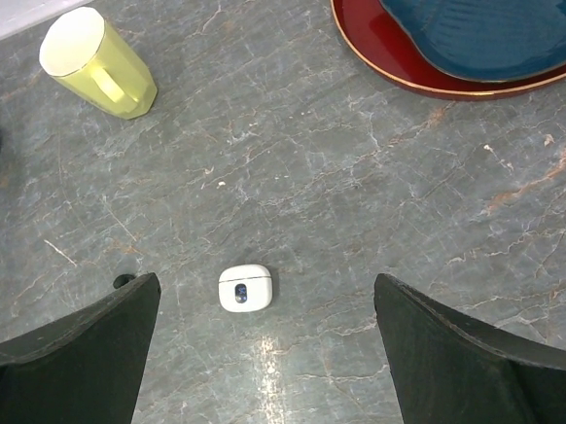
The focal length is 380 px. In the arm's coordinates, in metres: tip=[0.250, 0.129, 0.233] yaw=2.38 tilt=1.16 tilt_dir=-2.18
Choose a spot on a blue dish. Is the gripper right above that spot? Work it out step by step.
Blue dish: at (484, 39)
Spot straight below the gripper: (347, 313)
Offset right in the image ≈ 0.144 m
Offset up in the image ≈ 0.243 m
Image right, in the arm's axes = (cos(yaw), sin(yaw)) = (cos(2.38), sin(2.38)) = (-0.724, 0.690)
Image up, in the arm's axes = (-sin(yaw), cos(yaw)) = (-0.690, -0.724)
Move = offset right · image right + offset up · image up = 0.144 · (-0.724, 0.690) + 0.243 · (-0.690, -0.724) = (-0.272, -0.077) m
Target = tip + move = (0.250, 0.129) + (-0.272, -0.077) = (-0.022, 0.052) m
Distance to move = √((-0.272)² + (-0.077)²) = 0.283 m
Lined up (within 0.02 m)? 0.283 ≥ 0.02, so no
